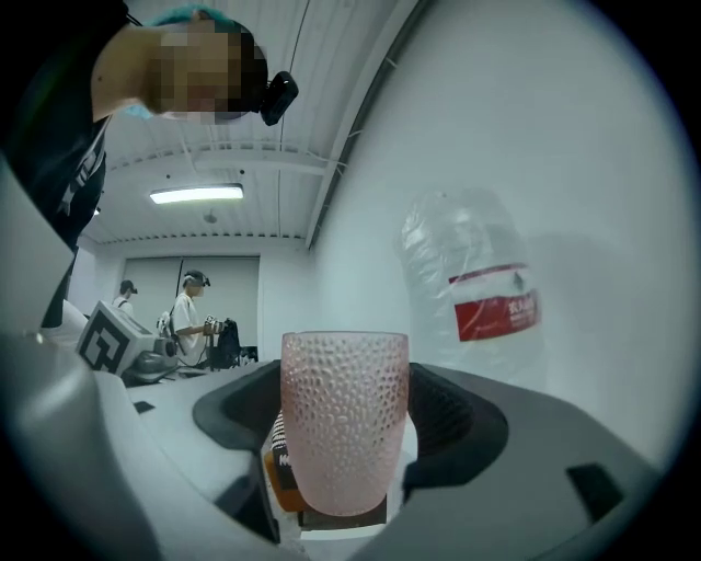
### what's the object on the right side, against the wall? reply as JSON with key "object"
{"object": "large clear plastic bottle with a red and white label"}

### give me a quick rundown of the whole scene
Fisheye view from a gripper in a white room with a ceiling light, with a pink textured cup between the dark jaws. A person with a blurred face and a head-mounted device leans in at upper left, and a big clear bottle stands by the wall on the right. Two more people in caps and white shirts are in the background on the left.

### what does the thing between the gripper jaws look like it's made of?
It looks like pink translucent glass or plastic with a dimpled surface.

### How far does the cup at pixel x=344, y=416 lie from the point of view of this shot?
about 6 centimetres

